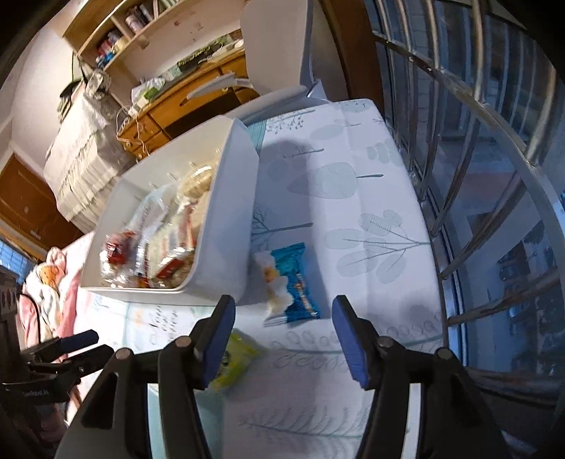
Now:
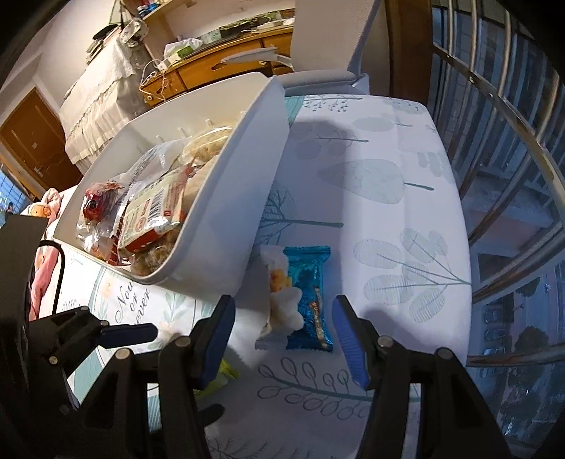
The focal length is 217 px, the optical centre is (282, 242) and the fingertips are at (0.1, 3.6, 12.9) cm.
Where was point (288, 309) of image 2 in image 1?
[280, 292]
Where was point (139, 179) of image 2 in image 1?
[147, 223]
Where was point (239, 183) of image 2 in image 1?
[227, 213]
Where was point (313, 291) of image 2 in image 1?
[296, 276]
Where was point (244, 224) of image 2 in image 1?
[239, 241]
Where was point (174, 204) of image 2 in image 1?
[186, 237]
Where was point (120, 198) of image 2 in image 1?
[137, 242]
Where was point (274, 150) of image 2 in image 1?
[249, 178]
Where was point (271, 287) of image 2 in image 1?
[266, 280]
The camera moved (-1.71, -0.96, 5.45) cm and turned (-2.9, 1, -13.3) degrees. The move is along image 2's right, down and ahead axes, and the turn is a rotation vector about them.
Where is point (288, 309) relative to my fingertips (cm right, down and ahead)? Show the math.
Same point in image 1: (280, 292)
Lens distortion: small
With the camera's turn undone = (280, 292) rotated by (2.9, -1, 13.3) degrees = (266, 278)
Parallax in y = 278 − 309 = -31 px
Pixels from centre = 278 − 242 = 36 px
Depth = (focal length × move down − pixels from centre × move ahead) ÷ parallax = (217 × (-0.96) − 36 × 5.45) ÷ (-31) = (-208.32 − 196.2) ÷ (-31) = -404.52 ÷ (-31) = 13.0 cm
Right of the camera ≈ 0.3 cm
Down from the camera ≈ 4.2 cm
From the fingertips = (right, down, depth) − fingertips = (0.3, 4.2, 13.0) − (0.1, 3.6, 12.9) = (0.2, 0.6, 0.1) cm
Is that point where the fingertips would close? yes
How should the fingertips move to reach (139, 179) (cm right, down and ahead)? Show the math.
Same point in image 1: (147, 223)
Lens distortion: too large to triangulate
Estimated depth ≈ 23.4 cm
Right of the camera ≈ -19.2 cm
Down from the camera ≈ -8.5 cm
From the fingertips = (right, down, depth) − fingertips = (-19.2, -8.5, 23.4) − (0.1, 3.6, 12.9) = (-19.3, -12.1, 10.5) cm
Is that point where the fingertips would close? no
